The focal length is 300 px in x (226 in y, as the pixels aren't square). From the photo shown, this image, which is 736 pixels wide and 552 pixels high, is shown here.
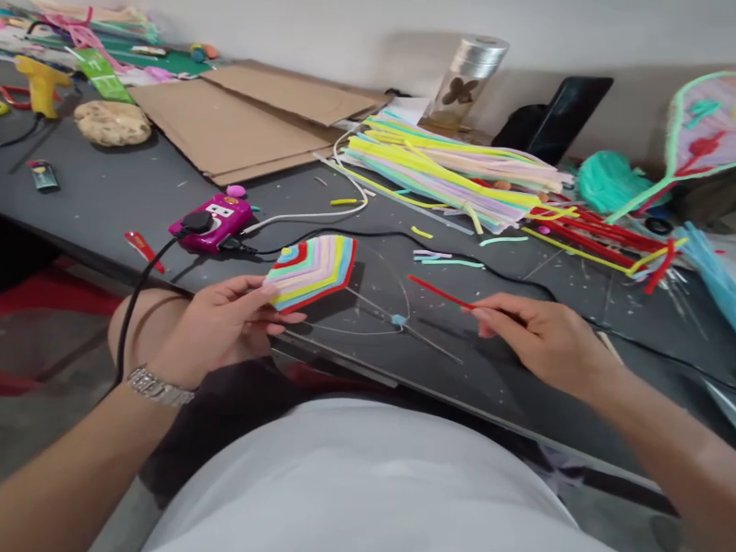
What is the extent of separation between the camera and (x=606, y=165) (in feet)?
1.70

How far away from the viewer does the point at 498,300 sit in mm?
300

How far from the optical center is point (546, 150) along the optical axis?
0.53 meters

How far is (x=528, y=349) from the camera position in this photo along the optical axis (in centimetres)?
26.1

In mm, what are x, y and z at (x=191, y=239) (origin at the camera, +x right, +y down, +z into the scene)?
(-208, -56, 328)

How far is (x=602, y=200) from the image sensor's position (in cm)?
51.3

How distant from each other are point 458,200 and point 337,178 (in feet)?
0.62

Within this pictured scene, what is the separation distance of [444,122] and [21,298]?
37.42 inches

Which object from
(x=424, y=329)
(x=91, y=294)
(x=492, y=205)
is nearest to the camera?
(x=424, y=329)

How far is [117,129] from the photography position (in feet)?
1.26

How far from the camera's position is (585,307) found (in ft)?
1.38

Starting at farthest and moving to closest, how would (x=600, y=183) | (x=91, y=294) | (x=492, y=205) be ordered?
(x=91, y=294), (x=600, y=183), (x=492, y=205)

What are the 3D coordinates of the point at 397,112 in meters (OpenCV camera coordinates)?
(0.054, -0.400, 0.534)

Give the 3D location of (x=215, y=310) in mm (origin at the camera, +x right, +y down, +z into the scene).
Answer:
(-135, 40, 255)

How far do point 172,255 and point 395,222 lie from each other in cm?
30.2

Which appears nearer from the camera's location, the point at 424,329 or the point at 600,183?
the point at 424,329

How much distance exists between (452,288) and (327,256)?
0.558 feet

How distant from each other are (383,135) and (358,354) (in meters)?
0.44

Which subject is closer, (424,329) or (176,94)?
(424,329)

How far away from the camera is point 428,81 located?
0.57 meters

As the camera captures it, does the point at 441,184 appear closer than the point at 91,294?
Yes

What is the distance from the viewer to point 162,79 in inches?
18.99

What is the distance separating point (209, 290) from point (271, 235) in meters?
0.14
